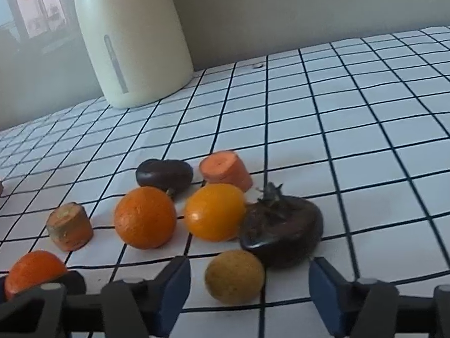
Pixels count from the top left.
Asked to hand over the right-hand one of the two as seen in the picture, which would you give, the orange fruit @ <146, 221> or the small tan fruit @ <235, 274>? the small tan fruit
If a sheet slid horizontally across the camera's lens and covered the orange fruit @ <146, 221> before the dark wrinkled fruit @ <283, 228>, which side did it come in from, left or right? left
